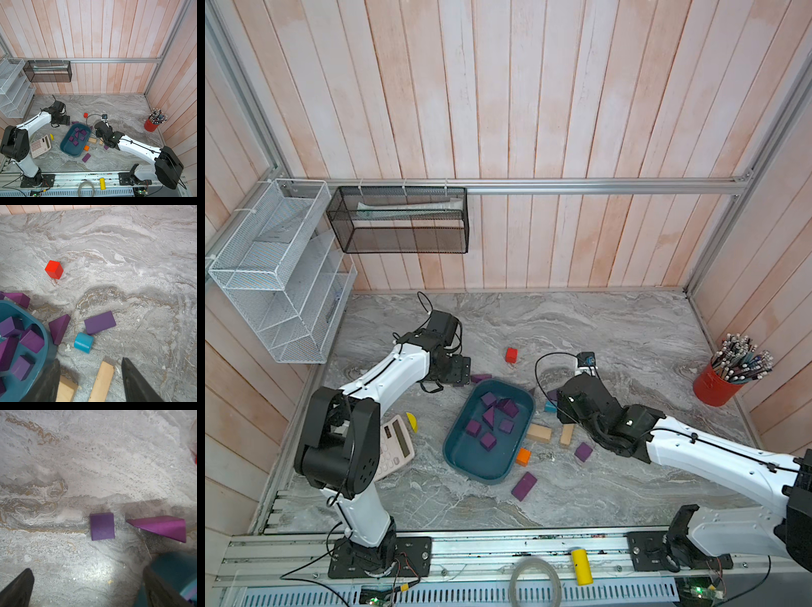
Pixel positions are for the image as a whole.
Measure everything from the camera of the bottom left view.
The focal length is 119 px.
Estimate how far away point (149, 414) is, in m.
0.149
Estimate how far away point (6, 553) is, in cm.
16.1
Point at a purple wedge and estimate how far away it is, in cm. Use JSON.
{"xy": [163, 527], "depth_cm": 13.1}
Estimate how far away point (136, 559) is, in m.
0.163
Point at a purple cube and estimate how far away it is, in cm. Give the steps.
Pixel: (102, 526)
Edges: (101, 513), (103, 539)
Size in the image = sqrt((103 - 101)^2 + (539 - 513)^2) = 26 px
Physical size: about 3.0 cm
Distance from the camera = focal length * physical size / size in the image = 119 * 3.0 / 26 = 13.7 cm
